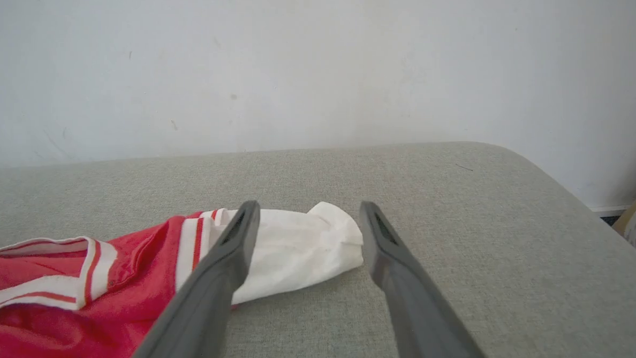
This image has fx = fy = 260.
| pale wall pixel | (312, 62) |
